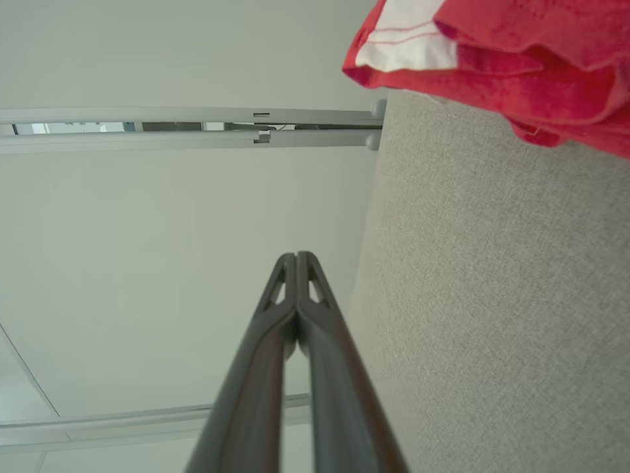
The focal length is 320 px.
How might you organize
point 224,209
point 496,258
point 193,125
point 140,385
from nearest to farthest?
point 496,258, point 193,125, point 224,209, point 140,385

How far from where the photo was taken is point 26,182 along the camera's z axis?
64.7 cm

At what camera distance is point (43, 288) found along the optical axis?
31.53 inches

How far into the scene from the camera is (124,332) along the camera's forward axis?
3.054 ft

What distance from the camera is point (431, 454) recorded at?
0.288 meters

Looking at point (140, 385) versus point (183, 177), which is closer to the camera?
point (183, 177)

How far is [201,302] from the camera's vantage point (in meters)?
0.931

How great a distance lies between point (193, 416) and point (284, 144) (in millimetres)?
989

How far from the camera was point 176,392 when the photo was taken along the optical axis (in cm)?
112.4

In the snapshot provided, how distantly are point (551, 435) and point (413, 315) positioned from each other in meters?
0.145

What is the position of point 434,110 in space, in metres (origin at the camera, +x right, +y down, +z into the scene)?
(0.103, -0.109, 0.289)

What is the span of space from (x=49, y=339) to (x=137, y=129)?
2.457ft

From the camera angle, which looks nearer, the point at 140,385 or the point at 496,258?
the point at 496,258

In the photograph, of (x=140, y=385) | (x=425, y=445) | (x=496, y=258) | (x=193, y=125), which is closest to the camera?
(x=496, y=258)

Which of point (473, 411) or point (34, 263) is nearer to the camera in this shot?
point (473, 411)

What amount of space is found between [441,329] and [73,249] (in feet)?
2.818

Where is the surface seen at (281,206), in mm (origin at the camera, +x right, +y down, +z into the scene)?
(-88, -75, 816)

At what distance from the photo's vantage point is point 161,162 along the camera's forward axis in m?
0.696

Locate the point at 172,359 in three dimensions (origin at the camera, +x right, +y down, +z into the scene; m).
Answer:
(-0.473, 0.409, 1.030)

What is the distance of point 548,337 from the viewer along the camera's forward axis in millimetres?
183

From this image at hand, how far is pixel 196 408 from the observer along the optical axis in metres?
1.147

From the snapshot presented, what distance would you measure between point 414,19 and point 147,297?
944mm

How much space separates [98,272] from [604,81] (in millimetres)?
978
